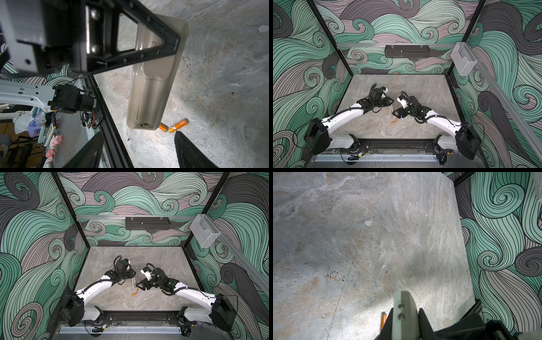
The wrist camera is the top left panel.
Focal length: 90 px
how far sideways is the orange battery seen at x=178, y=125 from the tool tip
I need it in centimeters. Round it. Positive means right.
9
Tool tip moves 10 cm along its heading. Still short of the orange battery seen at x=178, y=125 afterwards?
no
